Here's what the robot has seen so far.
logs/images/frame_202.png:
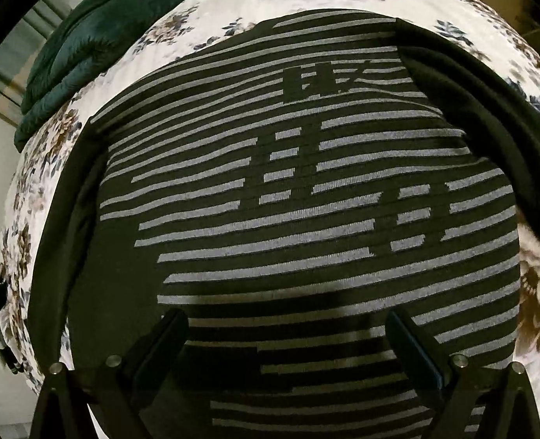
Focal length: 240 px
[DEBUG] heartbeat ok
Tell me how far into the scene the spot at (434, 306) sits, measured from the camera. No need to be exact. 5 inches
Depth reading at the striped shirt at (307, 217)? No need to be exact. 6 inches
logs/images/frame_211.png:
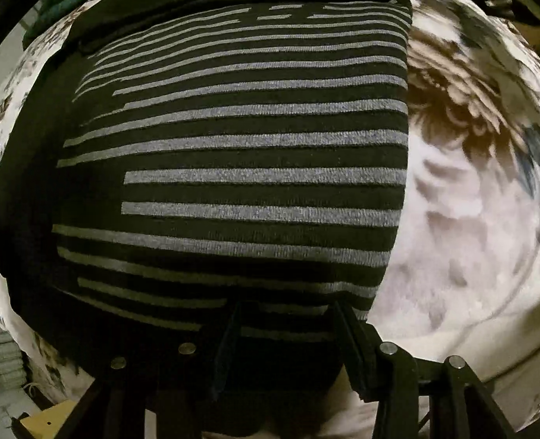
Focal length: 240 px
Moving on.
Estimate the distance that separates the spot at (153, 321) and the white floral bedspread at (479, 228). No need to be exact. 7 inches
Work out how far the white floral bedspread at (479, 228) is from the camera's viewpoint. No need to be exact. 4 inches
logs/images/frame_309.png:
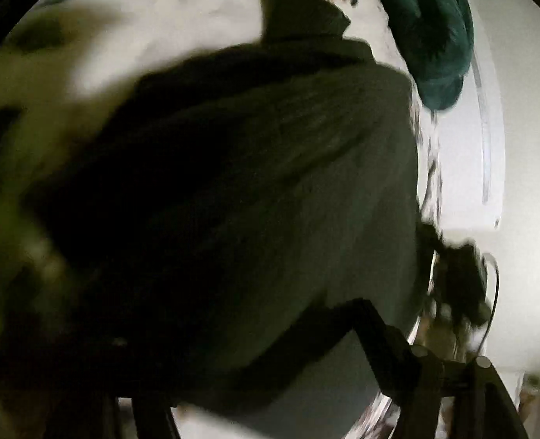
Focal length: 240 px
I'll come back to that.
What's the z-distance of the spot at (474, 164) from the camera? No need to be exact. 39 inches
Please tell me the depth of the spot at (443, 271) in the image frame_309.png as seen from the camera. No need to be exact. 9 inches
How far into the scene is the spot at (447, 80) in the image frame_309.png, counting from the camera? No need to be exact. 13 inches
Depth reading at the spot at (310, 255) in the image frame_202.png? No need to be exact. 6 inches
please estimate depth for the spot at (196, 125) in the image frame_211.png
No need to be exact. 4 inches
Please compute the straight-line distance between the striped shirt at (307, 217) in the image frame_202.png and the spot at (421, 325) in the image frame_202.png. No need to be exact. 4 inches
